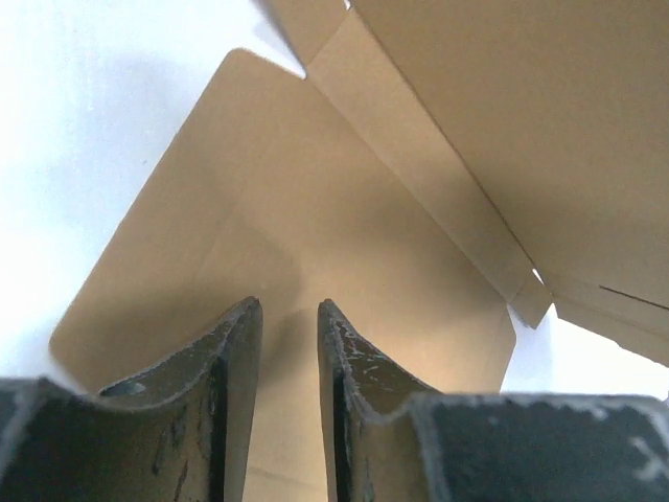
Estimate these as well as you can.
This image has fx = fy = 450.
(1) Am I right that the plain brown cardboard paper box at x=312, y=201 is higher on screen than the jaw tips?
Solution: Yes.
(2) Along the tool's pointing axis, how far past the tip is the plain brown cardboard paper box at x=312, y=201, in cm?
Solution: Estimated 4.1 cm.
